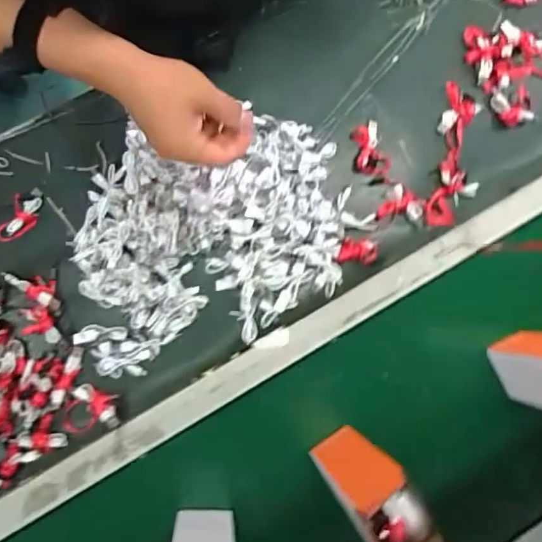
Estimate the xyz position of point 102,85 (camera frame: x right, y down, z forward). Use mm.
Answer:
(-148, -164, 405)

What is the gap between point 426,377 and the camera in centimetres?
77.1

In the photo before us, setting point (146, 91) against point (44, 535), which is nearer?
point (146, 91)

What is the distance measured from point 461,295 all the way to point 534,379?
0.170 metres

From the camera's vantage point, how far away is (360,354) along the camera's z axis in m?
0.807

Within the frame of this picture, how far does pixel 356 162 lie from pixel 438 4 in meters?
0.276

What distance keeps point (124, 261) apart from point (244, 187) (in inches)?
6.81

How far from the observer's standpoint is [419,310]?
2.652ft

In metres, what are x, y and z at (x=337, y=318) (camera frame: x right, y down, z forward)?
(0.082, 0.057, 0.659)

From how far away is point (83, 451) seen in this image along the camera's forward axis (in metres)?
0.597

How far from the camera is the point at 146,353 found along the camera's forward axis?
0.618 metres

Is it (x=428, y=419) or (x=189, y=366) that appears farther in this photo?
(x=428, y=419)

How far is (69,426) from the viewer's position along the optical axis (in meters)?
0.595

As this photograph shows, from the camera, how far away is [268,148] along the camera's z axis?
1.992 feet

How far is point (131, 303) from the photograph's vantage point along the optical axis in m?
0.607

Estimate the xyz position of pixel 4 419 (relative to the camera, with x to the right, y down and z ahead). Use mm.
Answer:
(-317, 174, 581)

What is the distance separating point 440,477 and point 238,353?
311 mm

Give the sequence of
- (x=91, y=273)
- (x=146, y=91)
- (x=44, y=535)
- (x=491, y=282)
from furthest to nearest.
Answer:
1. (x=491, y=282)
2. (x=44, y=535)
3. (x=91, y=273)
4. (x=146, y=91)

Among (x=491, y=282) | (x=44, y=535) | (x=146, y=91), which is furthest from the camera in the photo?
(x=491, y=282)

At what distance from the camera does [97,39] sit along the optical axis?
15.02 inches

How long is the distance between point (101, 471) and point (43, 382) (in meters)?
0.126

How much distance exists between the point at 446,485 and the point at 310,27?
64.3 centimetres

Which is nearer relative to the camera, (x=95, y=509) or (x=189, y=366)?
(x=189, y=366)
